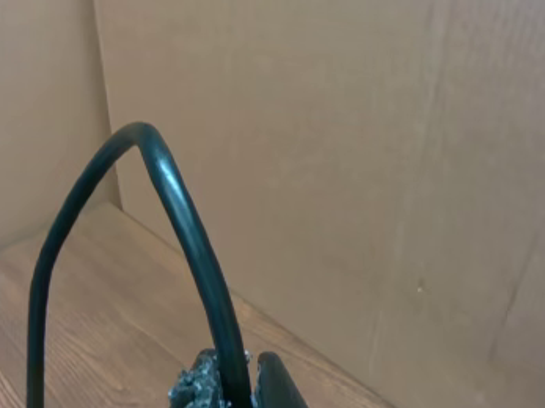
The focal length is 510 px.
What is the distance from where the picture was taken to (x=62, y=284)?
3.134ft

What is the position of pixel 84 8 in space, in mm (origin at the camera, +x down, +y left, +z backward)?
(-376, 363, -951)

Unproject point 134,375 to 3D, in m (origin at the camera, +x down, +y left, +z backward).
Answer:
(0.265, 0.214, -0.786)

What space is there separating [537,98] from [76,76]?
85.1 centimetres

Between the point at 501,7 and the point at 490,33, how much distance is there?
0.024 meters

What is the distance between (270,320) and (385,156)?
0.417 metres

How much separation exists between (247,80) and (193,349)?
0.436m

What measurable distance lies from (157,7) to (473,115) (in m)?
0.518

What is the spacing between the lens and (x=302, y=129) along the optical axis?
65.8 centimetres

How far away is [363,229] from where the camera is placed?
0.652 metres

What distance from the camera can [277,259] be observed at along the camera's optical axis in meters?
0.813

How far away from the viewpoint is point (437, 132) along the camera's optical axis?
0.525 m

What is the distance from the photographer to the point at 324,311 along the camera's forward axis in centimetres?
77.9

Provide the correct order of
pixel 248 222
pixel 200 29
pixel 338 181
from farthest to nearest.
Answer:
pixel 248 222
pixel 200 29
pixel 338 181

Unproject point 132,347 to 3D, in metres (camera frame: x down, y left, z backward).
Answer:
(0.234, 0.229, -0.830)

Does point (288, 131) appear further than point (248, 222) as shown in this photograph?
No

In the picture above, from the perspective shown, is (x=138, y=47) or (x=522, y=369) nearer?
(x=522, y=369)

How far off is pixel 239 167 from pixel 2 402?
496 mm

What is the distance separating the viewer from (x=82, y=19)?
957mm

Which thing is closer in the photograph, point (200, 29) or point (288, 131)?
point (288, 131)

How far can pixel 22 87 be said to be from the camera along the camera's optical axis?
36.59 inches

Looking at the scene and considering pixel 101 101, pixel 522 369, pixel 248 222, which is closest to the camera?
pixel 522 369

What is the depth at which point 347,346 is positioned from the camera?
2.530ft
